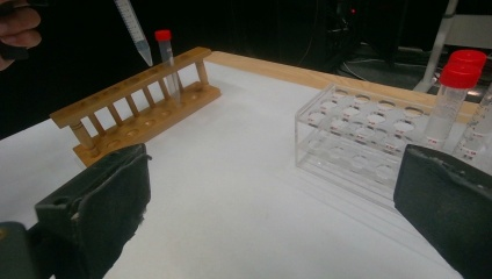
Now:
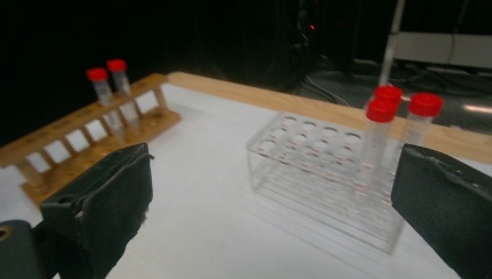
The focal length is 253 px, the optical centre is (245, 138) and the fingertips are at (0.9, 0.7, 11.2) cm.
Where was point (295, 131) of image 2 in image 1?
[347, 104]
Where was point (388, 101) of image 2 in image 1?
[468, 65]
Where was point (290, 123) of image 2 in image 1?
[342, 96]
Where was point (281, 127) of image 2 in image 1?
[332, 99]
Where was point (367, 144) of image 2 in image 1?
[435, 115]
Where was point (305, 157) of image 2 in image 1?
[359, 129]
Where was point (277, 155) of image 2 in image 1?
[329, 126]
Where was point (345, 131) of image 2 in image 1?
[404, 105]
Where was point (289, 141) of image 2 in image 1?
[341, 113]
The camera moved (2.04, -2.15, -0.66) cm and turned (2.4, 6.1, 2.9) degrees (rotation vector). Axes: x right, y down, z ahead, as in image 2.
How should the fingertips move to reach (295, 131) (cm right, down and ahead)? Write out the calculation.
Match in image 1: (347, 104)
Lens distortion: small
Corrected for the turn = (347, 104) rotated by (-2.4, -6.1, -2.9) degrees = (315, 112)
Shift in x = 315 - 295 = 20 px
Pixels from centre = 315 - 245 = 70 px
Depth = (focal length * move right - pixels from centre * move ahead) / shift = (253 * 2.04 - 70 * (-0.66)) / 20 = (516.12 - (-46.2)) / 20 = 562.32 / 20 = 28.1 cm
Right of the camera = (x - centre x) * depth / focal length = (295 - 245) * 28.1 / 253 = 5.6 cm
Down from the camera = (y - centre y) * depth / focal length = (131 - 138) * 28.1 / 253 = -0.8 cm
From the fingertips = (right, down, depth) - fingertips = (5.6, -0.8, 28.1) - (0.9, 0.7, 11.2) = (4.7, -1.5, 16.9) cm
Is that point where the fingertips would close? no
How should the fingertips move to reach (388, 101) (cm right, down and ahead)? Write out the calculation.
Match in image 1: (468, 65)
Lens distortion: small
Corrected for the turn = (468, 65) rotated by (-2.4, -6.1, -2.9) degrees = (419, 72)
Shift in x = 419 - 388 = 31 px
Pixels from centre = 419 - 245 = 174 px
Depth = (focal length * move right - pixels from centre * move ahead) / shift = (253 * 2.04 - 174 * (-0.66)) / 31 = (516.12 - (-114.84)) / 31 = 630.96 / 31 = 20.4 cm
Right of the camera = (x - centre x) * depth / focal length = (388 - 245) * 20.4 / 253 = 11.5 cm
Down from the camera = (y - centre y) * depth / focal length = (101 - 138) * 20.4 / 253 = -3.0 cm
From the fingertips = (right, down, depth) - fingertips = (11.5, -3.0, 20.4) - (0.9, 0.7, 11.2) = (10.6, -3.7, 9.2) cm
Is that point where the fingertips would close? no
